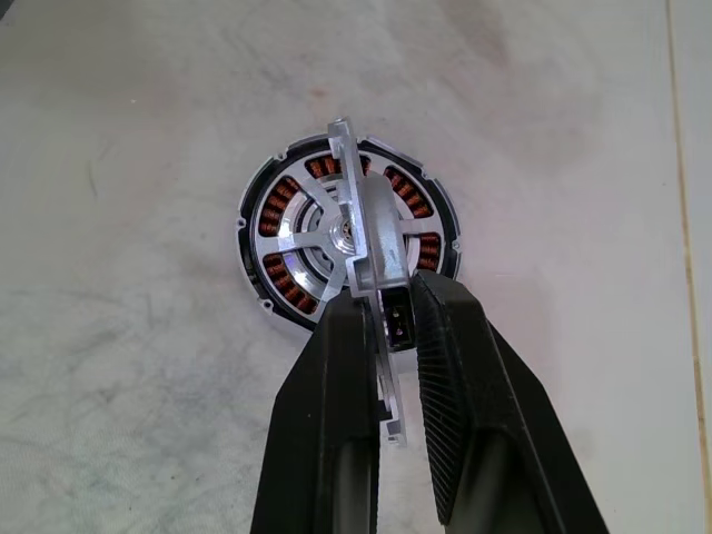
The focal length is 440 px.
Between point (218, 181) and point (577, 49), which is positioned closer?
point (218, 181)

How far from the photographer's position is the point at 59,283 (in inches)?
6.25

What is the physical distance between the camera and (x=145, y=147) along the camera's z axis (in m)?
0.181

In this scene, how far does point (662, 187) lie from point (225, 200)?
25.3 cm

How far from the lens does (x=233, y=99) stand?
200mm

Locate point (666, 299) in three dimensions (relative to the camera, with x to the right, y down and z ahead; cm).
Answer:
(17.2, 1.8, 23.6)

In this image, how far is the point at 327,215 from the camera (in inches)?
6.79

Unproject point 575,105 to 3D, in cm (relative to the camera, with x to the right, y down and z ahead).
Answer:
(13.6, -9.7, 26.2)

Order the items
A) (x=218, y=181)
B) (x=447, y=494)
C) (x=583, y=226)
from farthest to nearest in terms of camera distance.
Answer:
(x=583, y=226) → (x=218, y=181) → (x=447, y=494)

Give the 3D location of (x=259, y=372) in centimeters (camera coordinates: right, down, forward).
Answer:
(-3.5, 4.1, 17.0)

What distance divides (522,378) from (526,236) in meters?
0.168

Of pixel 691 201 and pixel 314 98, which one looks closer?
pixel 314 98

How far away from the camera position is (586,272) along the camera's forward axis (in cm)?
22.5

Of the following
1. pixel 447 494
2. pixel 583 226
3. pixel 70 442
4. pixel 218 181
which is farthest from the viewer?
pixel 583 226

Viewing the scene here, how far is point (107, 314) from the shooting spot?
0.160 meters

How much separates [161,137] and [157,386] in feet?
0.336

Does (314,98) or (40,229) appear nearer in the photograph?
(40,229)

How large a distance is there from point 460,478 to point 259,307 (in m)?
0.125

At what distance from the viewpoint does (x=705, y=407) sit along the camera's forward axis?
0.221 meters

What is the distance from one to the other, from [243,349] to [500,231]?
0.134 m

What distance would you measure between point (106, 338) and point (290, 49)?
0.517 ft

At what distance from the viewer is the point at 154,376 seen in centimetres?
15.9

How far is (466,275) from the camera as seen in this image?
0.206 meters
